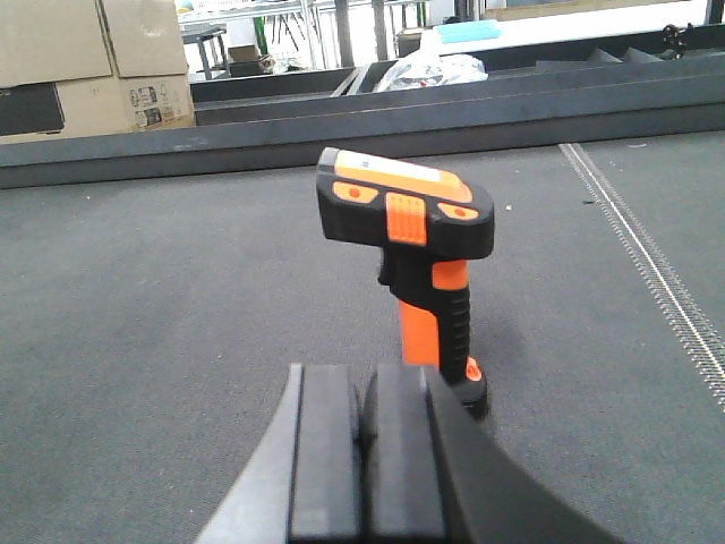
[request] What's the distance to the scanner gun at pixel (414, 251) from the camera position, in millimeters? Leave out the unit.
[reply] 301
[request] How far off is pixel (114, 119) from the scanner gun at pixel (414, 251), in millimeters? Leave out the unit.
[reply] 784
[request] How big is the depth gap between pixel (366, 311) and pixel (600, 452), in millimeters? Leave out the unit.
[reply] 164
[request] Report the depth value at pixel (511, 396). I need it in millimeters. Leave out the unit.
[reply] 388
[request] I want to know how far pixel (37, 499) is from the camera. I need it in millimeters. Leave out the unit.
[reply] 365
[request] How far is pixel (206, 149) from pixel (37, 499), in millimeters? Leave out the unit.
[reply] 622
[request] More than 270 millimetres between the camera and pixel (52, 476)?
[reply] Yes.
